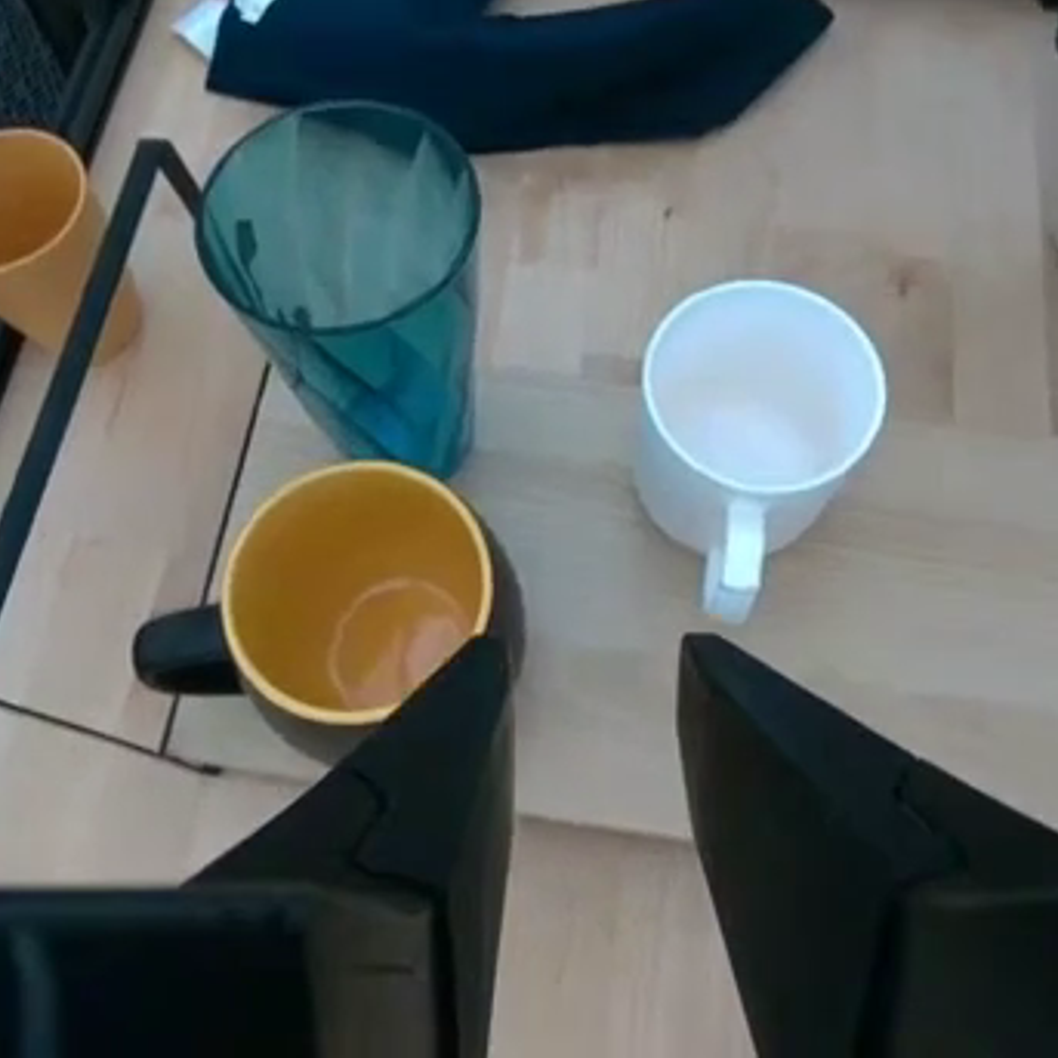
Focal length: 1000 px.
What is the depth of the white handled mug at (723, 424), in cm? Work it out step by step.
Physical span ≈ 8.2 cm
Edge pixels: (642, 365), (829, 501)
Apparent span = √((829 - 642)² + (501 - 365)²) = 231 px
Distance from the camera = focal length · physical span / apparent span = 1000 · 8.2 / 231 = 35.5 cm
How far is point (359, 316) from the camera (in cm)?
41.4
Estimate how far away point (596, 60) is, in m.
0.549
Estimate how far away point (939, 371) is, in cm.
50.9
